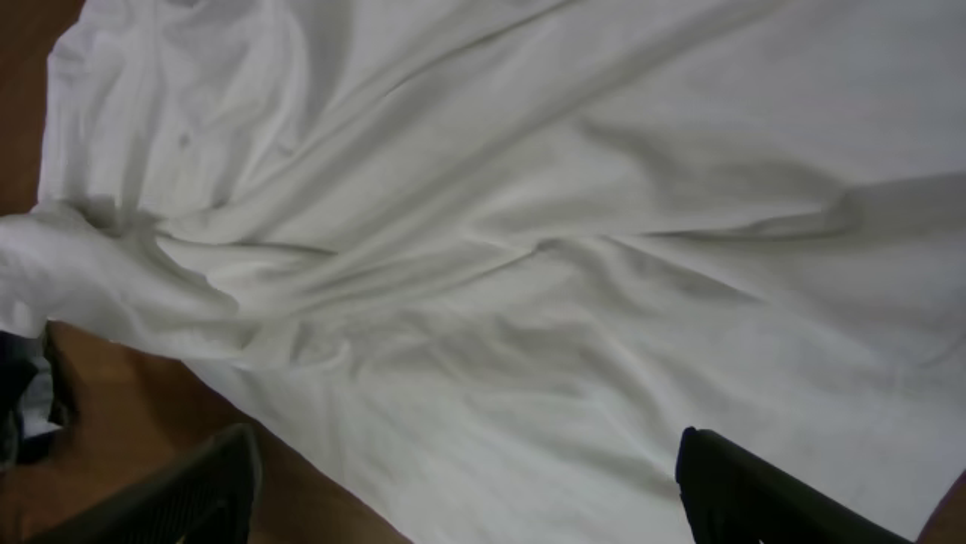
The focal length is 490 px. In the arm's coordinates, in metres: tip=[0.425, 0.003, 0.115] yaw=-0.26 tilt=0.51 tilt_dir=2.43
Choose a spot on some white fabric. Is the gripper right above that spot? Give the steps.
White fabric: at (515, 233)
Going straight down, the gripper lands at: (616, 298)
Offset right in the picture ≈ -0.047 m
Offset up in the picture ≈ 0.024 m
Picture right, in the arm's axes = (cos(yaw), sin(yaw)) = (cos(-0.26), sin(-0.26)) = (0.966, -0.257)
Picture up, in the arm's axes = (-sin(yaw), cos(yaw)) = (0.257, 0.966)
Move = offset right × picture right + offset up × picture up = -0.047 × (0.966, -0.257) + 0.024 × (0.257, 0.966) = (-0.039, 0.035) m
Target = tip + move = (0.425, 0.003) + (-0.039, 0.035) = (0.386, 0.038) m
Length of the move = √((-0.039)² + 0.035²) = 0.052 m
Lined up (within 0.02 m)? 0.052 ≥ 0.02, so no
